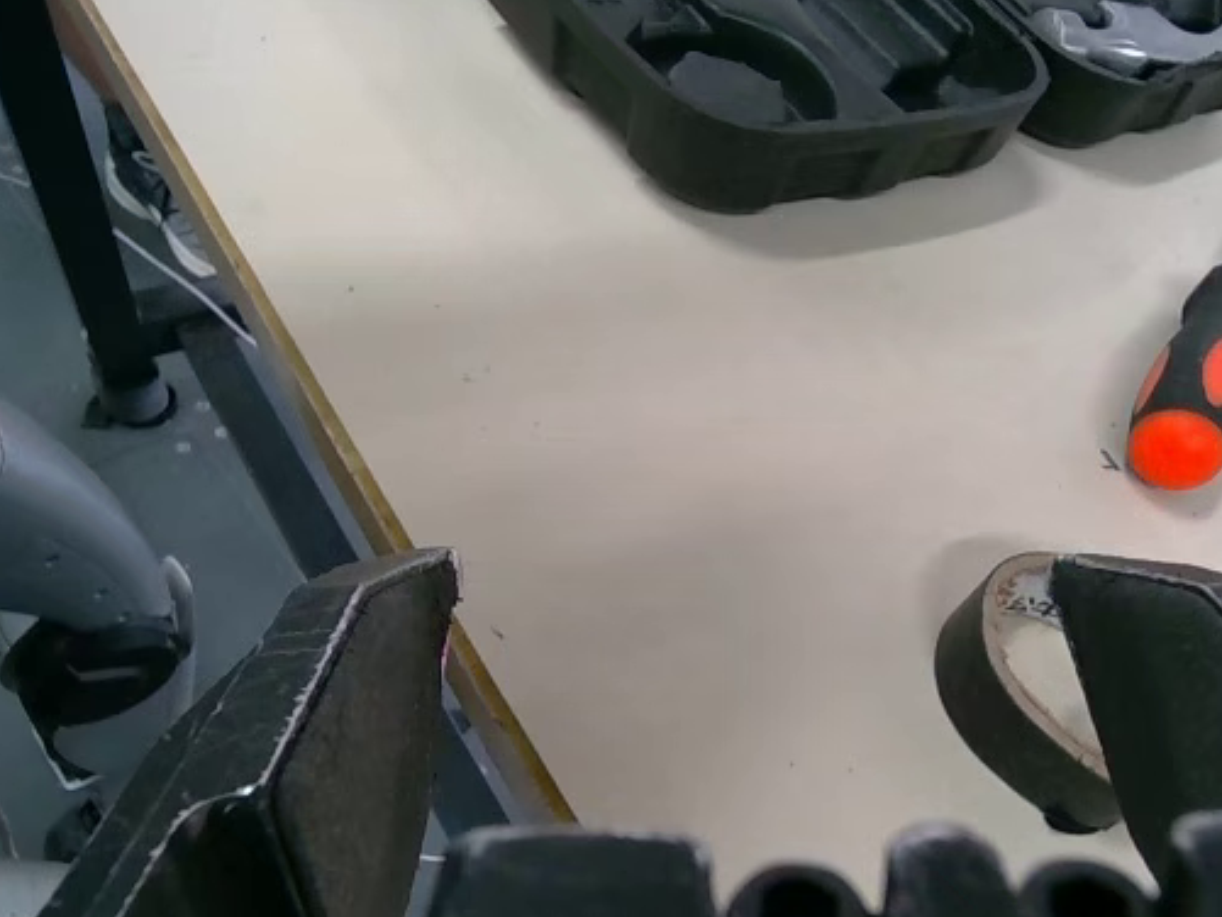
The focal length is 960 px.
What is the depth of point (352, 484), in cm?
18.6
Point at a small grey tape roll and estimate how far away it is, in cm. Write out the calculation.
Pixel: (1001, 718)
Endpoints: (985, 578), (1044, 812)
Span in pixels = sqrt((1044 - 985)**2 + (812 - 578)**2) = 241 px
True span ~ 4.6 cm
Depth = focal length * true span / span in pixels = 960 * 4.6 / 241 = 18.3 cm
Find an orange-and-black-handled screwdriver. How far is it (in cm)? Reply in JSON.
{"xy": [1196, 398], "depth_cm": 23.8}
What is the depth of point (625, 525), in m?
0.193
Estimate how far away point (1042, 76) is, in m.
0.288
